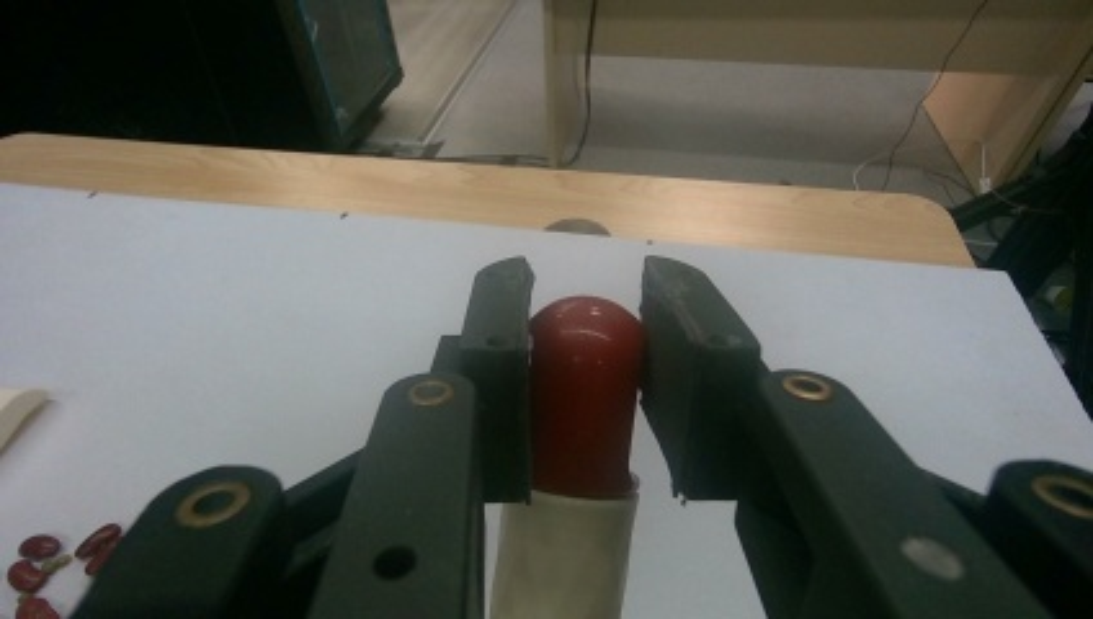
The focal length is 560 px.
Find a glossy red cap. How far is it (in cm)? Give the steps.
Position in the image: (586, 331)
Edges: (587, 297), (587, 496)
Size in pixels = 496 - 297 = 199 px
Physical size ≈ 3.3 cm
Depth = focal length * physical size / size in pixels = 560 * 3.3 / 199 = 9.3 cm
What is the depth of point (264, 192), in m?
0.431
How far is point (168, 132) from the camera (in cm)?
122.0
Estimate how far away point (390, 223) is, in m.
0.363
